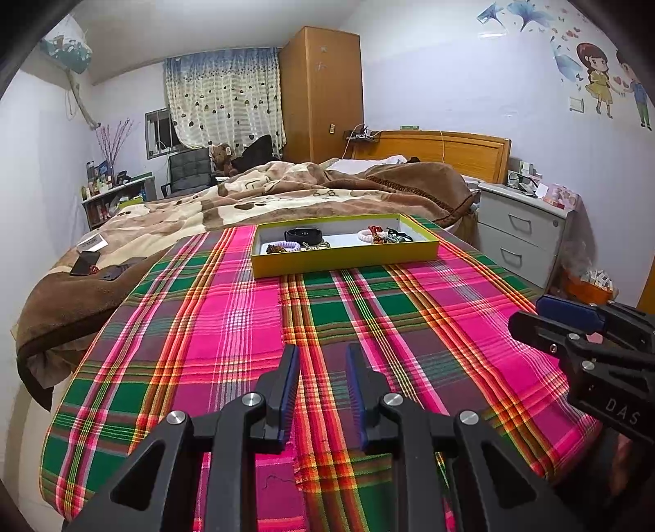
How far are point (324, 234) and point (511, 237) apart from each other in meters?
0.81

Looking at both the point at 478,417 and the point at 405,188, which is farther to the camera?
the point at 405,188

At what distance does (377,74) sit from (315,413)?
248.6cm

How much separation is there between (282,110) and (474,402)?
297.5 centimetres

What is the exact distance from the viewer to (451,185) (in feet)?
2.94

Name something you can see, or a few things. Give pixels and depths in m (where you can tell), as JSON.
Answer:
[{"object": "black band", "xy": [303, 234]}, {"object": "shallow yellow tray", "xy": [344, 256], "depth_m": 0.341}, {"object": "lilac bracelet", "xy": [287, 246]}, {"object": "phone", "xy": [84, 262]}, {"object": "brown blanket", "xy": [287, 192], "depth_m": 1.167}]

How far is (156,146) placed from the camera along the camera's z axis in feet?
6.40

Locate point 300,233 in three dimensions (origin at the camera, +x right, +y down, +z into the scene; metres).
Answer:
(-0.044, -0.098, 0.458)

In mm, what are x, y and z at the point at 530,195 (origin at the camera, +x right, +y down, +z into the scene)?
(814, -359, 694)

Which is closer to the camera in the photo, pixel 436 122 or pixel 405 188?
pixel 405 188

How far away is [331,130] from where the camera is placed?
1.95 meters

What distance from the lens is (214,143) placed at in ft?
7.19

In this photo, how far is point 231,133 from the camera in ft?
7.29

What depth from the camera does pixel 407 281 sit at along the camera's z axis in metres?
0.32

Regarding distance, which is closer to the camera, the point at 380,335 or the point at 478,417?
the point at 478,417

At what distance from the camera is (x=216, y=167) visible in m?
2.24

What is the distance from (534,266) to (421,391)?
0.93m

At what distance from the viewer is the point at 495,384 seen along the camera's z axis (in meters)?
0.16
